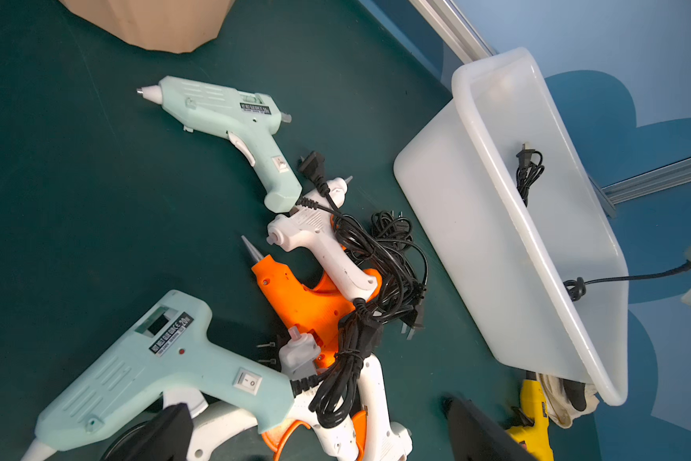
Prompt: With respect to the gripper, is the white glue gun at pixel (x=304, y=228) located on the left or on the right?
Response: From what I can see, left.

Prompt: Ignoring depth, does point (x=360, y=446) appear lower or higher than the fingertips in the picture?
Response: Point (x=360, y=446) is lower in the picture.

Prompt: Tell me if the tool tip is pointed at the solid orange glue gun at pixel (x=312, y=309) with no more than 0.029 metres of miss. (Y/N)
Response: N

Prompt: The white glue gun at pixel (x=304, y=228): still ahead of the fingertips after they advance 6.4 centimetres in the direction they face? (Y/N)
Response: Y

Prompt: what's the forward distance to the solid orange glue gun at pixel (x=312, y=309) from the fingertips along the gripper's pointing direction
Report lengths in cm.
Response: Looks like 11.5 centimetres.

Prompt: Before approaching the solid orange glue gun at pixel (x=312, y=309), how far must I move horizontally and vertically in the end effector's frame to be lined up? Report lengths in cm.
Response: Shift 0.8 centimetres left and 4.9 centimetres down.

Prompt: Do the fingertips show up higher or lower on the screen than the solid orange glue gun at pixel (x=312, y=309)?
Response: The fingertips are lower in the picture.

